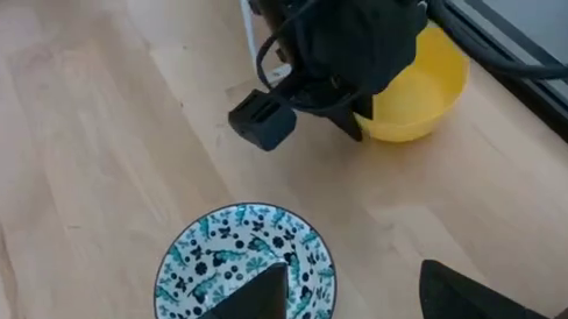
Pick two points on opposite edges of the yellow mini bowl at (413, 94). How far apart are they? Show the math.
True span ~ 11.3 cm
Edge pixels: (381, 140), (455, 46)
Apparent span = sqrt((455 - 381)**2 + (140 - 46)**2) = 120 px
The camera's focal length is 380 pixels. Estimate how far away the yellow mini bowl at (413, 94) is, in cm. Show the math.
Distance = focal length * true span / apparent span = 380 * 11.3 / 120 = 35.8 cm
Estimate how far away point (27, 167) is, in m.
0.357
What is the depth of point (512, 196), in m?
0.336
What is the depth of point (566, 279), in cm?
30.1
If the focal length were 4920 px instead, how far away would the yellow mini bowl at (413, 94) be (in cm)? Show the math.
Distance = focal length * true span / apparent span = 4920 * 11.3 / 120 = 463.3 cm
